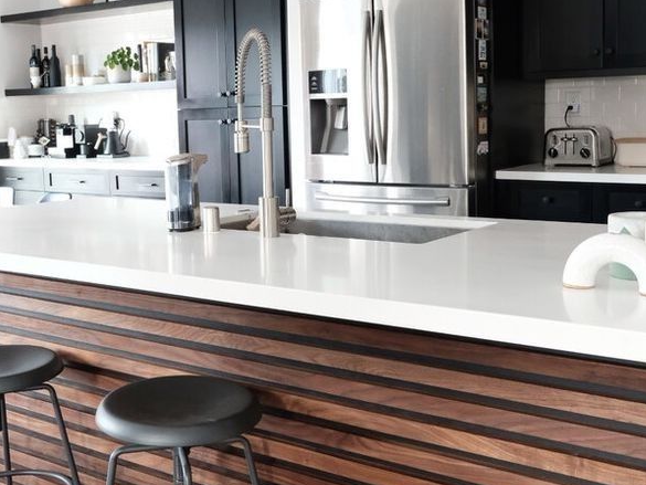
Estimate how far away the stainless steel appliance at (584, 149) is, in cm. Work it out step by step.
Endpoints: (544, 146), (615, 146)
Real span ≈ 34.8 cm
Apparent span = 615 − 544 = 71 px
Focal length ≈ 890 px
Depth = focal length × real span / apparent span = 890 × 34.8 / 71 = 436.2 cm
